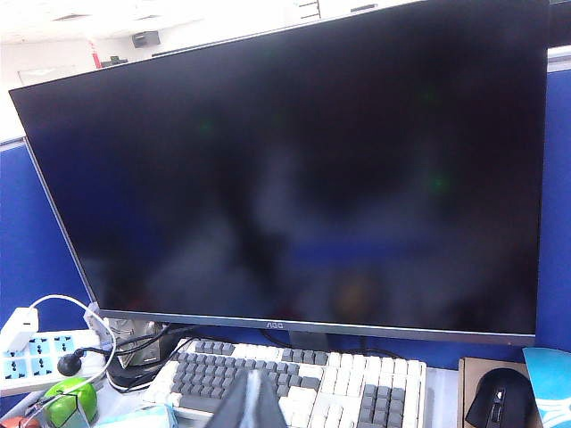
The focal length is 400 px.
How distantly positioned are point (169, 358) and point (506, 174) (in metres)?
0.61

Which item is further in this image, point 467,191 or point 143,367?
point 143,367

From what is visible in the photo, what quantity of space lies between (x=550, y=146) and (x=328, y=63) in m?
0.26

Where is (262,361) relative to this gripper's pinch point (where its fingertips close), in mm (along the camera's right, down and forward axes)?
(-37, 208, 575)

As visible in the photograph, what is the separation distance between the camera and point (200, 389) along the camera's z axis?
65.2 cm

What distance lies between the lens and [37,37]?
17.437 ft

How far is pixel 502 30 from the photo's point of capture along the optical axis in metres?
0.33

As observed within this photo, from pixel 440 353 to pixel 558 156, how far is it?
347mm

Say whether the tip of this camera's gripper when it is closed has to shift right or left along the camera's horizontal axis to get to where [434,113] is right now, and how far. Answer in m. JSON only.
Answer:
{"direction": "right", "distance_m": 0.143}

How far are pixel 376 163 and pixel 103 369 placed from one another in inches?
23.33

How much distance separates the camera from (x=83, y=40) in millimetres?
5728

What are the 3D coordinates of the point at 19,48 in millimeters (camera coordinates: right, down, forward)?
(-3530, -2136, 5269)

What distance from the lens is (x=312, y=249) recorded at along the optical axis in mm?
487

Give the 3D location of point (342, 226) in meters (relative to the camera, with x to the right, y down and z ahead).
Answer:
(0.059, 0.015, 0.461)

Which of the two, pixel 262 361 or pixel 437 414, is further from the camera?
pixel 262 361

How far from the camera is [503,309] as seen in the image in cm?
45.3

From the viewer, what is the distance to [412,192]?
0.42 m

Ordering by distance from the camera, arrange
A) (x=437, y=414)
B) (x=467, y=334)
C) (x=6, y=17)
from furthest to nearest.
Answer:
(x=6, y=17) > (x=437, y=414) > (x=467, y=334)

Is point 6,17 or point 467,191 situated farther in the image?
point 6,17

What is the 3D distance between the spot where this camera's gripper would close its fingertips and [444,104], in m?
0.34

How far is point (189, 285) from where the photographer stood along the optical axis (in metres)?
0.57

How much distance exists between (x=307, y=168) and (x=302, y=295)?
0.18 m

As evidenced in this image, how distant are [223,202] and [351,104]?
0.637ft

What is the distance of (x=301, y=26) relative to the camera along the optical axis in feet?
1.23

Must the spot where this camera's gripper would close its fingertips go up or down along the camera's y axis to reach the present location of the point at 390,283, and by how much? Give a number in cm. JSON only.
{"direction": "down", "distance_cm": 4.7}

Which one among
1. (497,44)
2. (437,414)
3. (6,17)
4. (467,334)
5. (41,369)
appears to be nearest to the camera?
(497,44)

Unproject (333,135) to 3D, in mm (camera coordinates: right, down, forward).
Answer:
(43, -79, 414)
